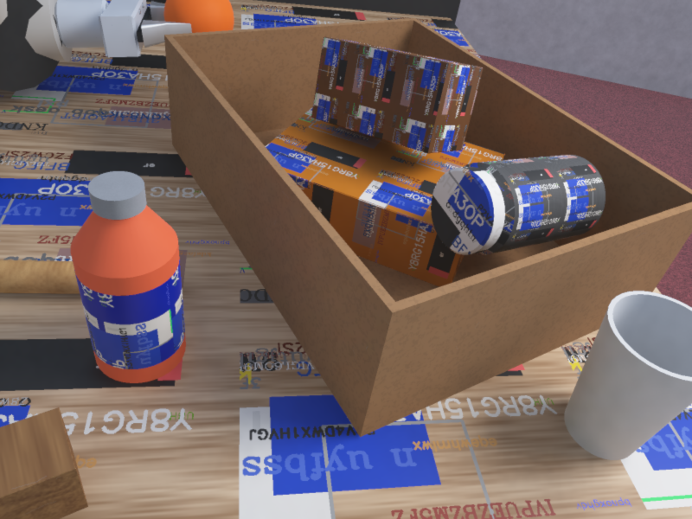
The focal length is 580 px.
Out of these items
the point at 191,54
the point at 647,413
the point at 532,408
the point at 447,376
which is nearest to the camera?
the point at 647,413

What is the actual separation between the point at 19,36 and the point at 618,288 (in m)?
0.624

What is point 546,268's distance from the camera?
14.62 inches

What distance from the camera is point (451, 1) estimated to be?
3.540ft

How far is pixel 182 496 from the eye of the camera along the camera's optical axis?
34.2 cm

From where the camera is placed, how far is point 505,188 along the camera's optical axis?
1.341 ft

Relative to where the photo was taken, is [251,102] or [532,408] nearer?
[532,408]

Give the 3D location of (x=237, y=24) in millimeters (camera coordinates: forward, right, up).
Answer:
(931, -175, 378)

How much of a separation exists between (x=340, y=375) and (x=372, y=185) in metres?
0.186

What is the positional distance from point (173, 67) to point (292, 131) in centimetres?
12.9

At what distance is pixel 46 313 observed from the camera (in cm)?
43.3

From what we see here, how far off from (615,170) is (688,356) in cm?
19.0

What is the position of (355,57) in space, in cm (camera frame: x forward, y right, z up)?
(50.8, 0.8, 17.7)

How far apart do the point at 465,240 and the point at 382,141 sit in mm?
185

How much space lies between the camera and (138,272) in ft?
1.105

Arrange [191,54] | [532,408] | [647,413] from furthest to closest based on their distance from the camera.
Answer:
1. [191,54]
2. [532,408]
3. [647,413]

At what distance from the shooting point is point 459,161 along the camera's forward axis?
559 millimetres

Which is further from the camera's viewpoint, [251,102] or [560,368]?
[251,102]

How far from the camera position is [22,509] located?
30.2cm

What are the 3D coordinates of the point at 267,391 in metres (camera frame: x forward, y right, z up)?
(0.405, -0.055, -0.092)

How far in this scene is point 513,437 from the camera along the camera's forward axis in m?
0.403

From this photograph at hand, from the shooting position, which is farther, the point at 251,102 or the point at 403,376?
the point at 251,102

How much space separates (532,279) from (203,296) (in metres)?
0.254
